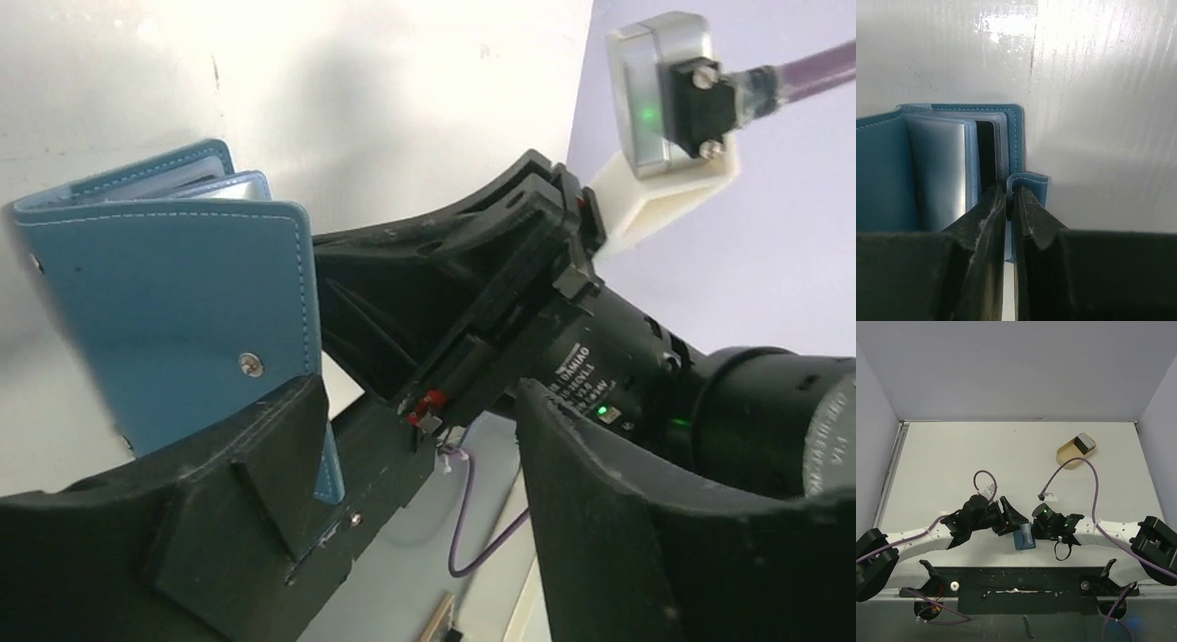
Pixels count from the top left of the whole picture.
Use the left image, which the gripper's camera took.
Q: What's the horizontal offset of the snap at <248, 361> from the tool tip in this view in inches? Round it. Spell it out.
A: left two inches
